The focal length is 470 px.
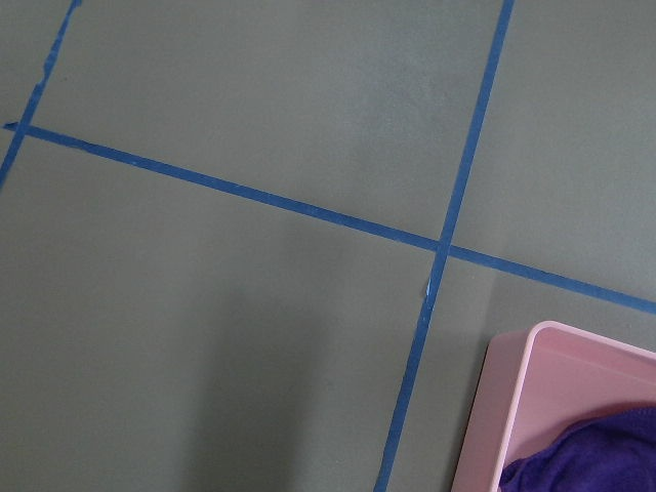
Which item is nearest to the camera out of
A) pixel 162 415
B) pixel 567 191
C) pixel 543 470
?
pixel 543 470

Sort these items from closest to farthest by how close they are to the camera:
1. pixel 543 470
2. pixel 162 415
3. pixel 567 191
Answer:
1. pixel 543 470
2. pixel 162 415
3. pixel 567 191

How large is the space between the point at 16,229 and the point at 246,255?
0.207m

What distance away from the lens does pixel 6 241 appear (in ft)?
1.376

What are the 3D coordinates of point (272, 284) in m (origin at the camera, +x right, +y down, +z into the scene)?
(-0.050, 0.035, 0.410)

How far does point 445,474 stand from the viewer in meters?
0.384

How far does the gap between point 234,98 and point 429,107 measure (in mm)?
181

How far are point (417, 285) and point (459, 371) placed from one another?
0.079 meters

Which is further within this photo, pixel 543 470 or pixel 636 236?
pixel 636 236

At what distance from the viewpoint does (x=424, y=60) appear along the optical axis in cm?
44.3

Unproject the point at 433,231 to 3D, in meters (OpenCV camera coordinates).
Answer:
(0.091, -0.012, 0.416)

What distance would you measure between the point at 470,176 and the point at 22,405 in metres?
0.432

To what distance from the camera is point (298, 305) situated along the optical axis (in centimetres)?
40.7

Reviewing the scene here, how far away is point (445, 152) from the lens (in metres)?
0.428

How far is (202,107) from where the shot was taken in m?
0.438

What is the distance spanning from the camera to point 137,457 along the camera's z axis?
387mm

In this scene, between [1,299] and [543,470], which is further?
[1,299]

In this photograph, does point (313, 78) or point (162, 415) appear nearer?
point (162, 415)

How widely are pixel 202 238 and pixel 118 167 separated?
10.3 cm

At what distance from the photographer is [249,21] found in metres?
0.452

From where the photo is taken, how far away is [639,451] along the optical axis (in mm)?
366

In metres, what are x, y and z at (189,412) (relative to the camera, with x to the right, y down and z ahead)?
(-0.116, 0.139, 0.393)

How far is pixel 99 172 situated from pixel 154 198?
0.185ft
